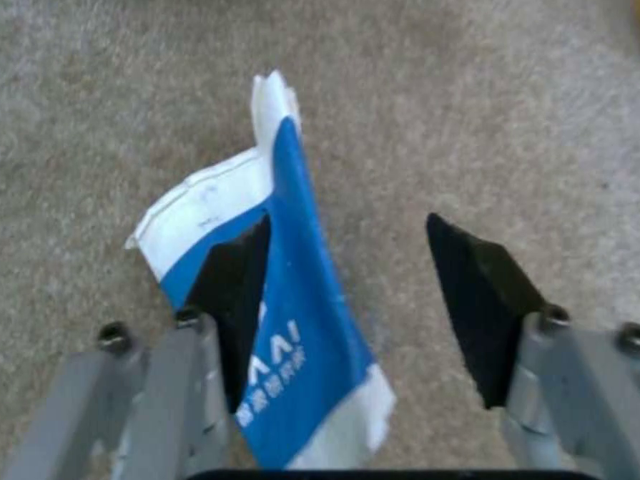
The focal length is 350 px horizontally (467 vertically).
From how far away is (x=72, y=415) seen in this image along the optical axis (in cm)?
6.2

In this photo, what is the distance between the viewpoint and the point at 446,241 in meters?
0.117

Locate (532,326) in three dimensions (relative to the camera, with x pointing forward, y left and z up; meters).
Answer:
(0.080, -0.050, -0.015)

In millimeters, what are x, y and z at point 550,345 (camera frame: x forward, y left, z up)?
(77, -52, -18)

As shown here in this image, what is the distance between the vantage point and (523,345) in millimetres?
81

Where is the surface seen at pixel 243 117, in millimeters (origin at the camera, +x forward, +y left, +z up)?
(223, 49, 59)

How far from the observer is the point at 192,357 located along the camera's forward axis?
7.1 centimetres

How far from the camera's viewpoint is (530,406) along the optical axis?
0.083 meters

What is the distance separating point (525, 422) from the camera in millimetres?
85

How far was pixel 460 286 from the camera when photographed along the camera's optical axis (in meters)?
0.109

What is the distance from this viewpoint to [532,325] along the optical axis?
8.0cm

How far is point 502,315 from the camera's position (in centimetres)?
8.7
